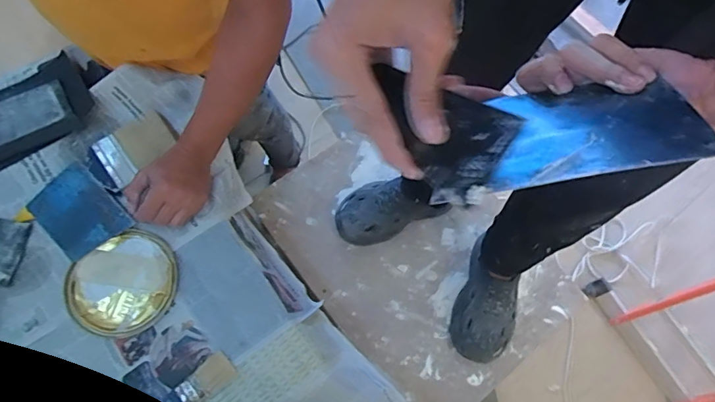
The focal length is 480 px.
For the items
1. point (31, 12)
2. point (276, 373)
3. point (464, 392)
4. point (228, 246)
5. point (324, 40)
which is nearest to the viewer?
point (324, 40)

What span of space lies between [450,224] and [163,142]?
59.8cm

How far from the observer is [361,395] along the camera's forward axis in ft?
2.253

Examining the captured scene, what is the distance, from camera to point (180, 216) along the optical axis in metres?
0.712

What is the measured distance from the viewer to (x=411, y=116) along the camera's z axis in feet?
0.926

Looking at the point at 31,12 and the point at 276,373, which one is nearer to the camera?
the point at 276,373

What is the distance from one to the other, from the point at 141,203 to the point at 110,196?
0.072m

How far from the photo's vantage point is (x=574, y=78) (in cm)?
31.2

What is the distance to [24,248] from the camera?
69.4cm

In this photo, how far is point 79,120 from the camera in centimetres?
76.1

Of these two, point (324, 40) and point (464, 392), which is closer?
point (324, 40)

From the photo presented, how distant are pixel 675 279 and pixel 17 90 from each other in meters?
1.920

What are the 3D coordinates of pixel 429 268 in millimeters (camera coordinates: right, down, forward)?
(151, 141, 997)

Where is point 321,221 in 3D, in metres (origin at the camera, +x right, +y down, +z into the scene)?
(-0.077, 0.043, 1.022)

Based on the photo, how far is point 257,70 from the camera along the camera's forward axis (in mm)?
689

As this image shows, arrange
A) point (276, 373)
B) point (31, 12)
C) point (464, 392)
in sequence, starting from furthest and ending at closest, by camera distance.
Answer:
1. point (31, 12)
2. point (464, 392)
3. point (276, 373)

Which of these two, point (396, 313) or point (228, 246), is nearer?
point (228, 246)

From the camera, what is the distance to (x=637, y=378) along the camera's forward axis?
1.551 meters

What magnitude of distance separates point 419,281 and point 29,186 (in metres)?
0.709

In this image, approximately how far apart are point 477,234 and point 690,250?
3.749ft

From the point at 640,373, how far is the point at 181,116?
1.601 meters

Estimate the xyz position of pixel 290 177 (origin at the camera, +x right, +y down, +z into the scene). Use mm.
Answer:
(-147, -51, 1045)

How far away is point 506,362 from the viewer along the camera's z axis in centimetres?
93.5
